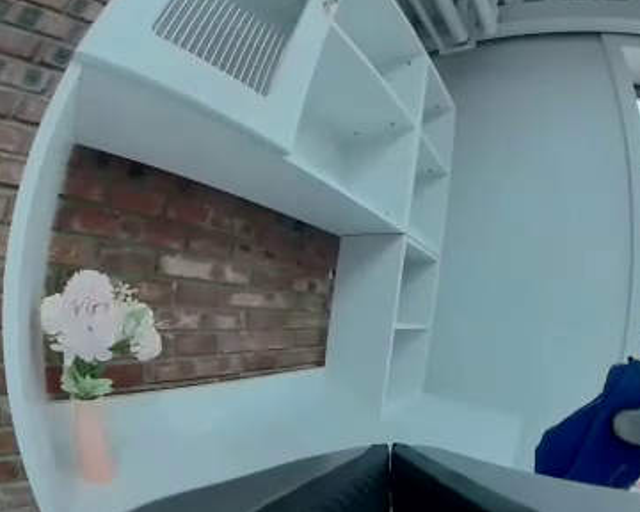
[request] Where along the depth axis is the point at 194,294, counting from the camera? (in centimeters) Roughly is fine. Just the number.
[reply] 64
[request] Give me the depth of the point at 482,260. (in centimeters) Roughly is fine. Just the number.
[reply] 100
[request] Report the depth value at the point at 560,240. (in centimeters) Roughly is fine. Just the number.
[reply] 81
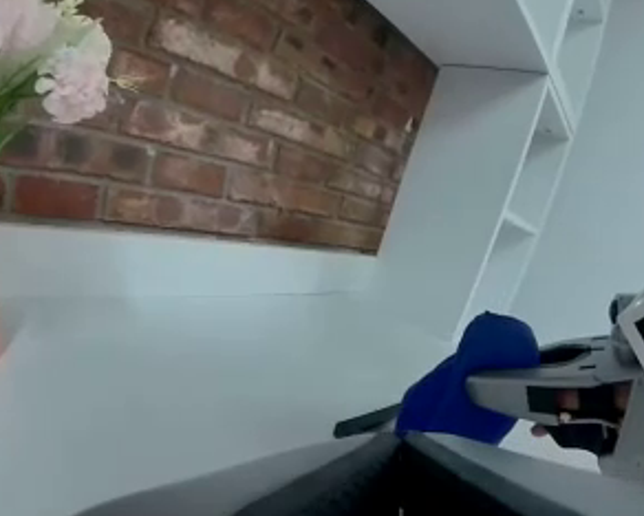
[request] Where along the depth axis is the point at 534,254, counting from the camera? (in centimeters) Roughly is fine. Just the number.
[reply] 70
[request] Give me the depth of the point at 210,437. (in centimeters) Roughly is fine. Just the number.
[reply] 25
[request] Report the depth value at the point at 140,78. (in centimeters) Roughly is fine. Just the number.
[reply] 40
